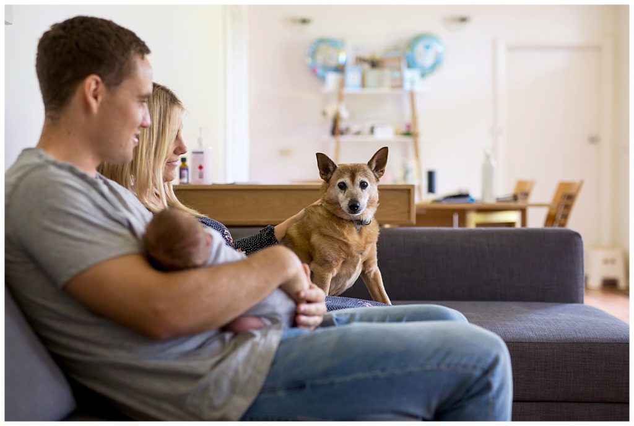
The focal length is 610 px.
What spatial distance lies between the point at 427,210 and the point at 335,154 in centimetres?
222

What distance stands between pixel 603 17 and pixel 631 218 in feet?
16.5

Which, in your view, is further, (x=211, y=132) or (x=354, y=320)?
(x=211, y=132)

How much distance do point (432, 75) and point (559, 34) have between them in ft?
4.35

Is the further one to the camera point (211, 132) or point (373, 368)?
point (211, 132)

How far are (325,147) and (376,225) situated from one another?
4.24 m

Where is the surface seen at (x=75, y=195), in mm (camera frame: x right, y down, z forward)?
(-363, -27, 913)

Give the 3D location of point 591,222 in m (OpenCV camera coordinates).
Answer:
(2.76, 0.10, 6.09)

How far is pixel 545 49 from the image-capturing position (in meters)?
6.16

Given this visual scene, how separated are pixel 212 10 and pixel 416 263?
9.75 ft

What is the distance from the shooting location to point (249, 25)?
20.3ft

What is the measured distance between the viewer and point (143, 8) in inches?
111

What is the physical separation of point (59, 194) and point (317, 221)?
1.17m

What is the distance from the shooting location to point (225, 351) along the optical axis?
3.11 feet

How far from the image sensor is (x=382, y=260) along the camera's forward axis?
224cm

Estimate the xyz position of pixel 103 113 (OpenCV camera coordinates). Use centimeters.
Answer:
(-35, -16, 99)

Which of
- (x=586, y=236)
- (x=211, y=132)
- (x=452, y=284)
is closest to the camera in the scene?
(x=452, y=284)

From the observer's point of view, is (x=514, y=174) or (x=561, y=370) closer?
(x=561, y=370)

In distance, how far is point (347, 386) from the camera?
92cm

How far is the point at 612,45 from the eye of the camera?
604 centimetres

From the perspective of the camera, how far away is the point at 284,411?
94 centimetres

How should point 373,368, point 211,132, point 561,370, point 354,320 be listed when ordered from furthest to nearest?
point 211,132
point 561,370
point 354,320
point 373,368

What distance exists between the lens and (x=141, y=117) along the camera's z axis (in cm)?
104
